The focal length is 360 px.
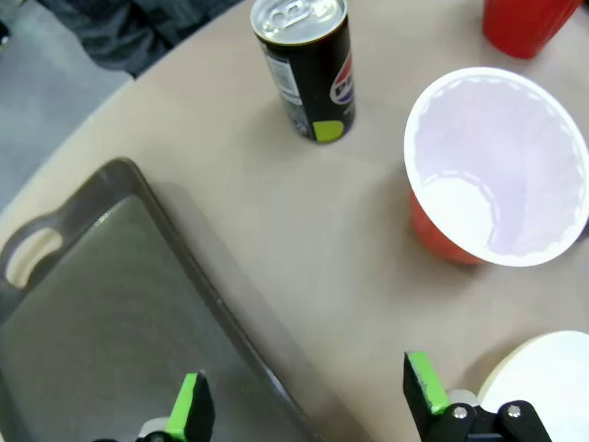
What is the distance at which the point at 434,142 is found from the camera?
0.199 metres

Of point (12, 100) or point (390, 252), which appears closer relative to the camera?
point (390, 252)

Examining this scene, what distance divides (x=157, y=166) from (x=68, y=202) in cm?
8.2

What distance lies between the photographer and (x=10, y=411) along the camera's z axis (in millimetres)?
218

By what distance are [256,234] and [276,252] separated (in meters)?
0.019

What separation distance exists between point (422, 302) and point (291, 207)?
11.3cm

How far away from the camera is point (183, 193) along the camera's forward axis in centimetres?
25.8

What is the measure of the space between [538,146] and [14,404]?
441 millimetres

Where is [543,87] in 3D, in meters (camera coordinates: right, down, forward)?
(0.242, -0.131, 0.275)

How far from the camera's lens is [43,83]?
1.435 meters

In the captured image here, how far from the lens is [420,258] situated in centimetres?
24.2

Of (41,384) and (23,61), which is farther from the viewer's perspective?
(23,61)

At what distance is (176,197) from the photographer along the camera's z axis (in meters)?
0.258

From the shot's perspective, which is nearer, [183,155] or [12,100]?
[183,155]

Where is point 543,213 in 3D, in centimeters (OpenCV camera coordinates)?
(14.7, -0.6, 17.8)

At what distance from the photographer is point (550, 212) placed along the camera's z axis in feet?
0.556

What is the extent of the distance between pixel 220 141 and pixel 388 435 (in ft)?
0.811

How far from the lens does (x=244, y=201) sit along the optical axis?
0.256 m

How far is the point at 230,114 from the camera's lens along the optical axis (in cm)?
27.3

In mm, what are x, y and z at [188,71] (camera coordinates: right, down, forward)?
(-90, -130, 286)

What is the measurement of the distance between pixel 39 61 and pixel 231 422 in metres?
2.115
